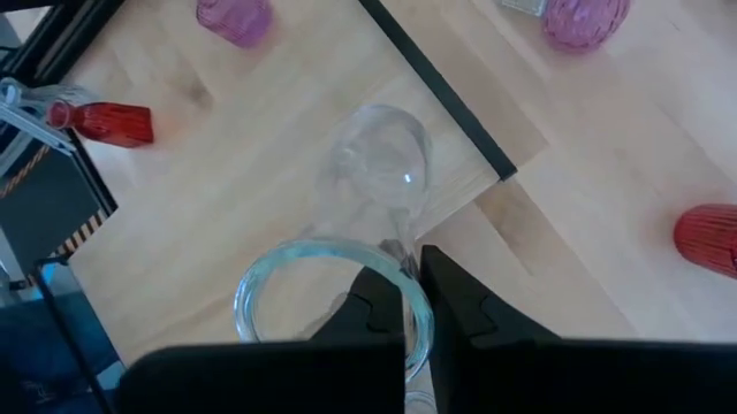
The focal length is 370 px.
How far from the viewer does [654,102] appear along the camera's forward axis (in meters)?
0.352

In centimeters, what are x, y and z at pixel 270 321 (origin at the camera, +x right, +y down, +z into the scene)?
(-8.4, 9.9, 32.4)

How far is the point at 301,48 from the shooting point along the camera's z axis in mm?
305

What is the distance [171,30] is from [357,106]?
1.289ft

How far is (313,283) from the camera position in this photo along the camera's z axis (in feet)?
1.016

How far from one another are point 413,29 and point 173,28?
0.344 m

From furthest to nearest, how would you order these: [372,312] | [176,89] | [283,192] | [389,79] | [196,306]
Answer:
[176,89], [196,306], [283,192], [389,79], [372,312]

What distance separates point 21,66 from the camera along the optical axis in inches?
22.81

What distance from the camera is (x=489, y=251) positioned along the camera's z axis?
1.324 feet

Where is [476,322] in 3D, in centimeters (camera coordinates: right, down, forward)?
(1.9, 2.0, 6.4)

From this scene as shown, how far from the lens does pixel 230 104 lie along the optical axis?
32.8cm

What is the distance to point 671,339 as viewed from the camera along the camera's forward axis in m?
0.354

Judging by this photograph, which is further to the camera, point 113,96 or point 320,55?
point 113,96

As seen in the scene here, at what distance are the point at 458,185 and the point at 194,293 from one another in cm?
25.9

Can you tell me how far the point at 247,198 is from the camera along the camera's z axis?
0.327m

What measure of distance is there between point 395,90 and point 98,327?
38.1cm

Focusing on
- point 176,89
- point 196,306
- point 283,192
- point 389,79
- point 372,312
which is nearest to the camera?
point 372,312

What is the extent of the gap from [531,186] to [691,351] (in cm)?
38.2

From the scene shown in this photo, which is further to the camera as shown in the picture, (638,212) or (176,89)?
(176,89)

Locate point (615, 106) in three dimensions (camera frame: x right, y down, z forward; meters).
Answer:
(0.242, -0.098, 0.362)

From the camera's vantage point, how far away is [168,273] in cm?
35.6

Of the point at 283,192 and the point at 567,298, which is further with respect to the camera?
the point at 567,298

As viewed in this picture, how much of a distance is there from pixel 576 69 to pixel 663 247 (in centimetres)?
19.2
